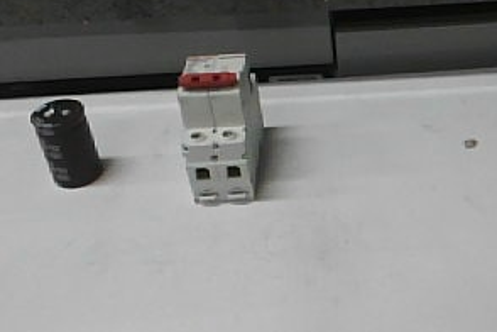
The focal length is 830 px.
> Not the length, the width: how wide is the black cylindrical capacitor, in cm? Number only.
2.8
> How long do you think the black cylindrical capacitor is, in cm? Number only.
5.1
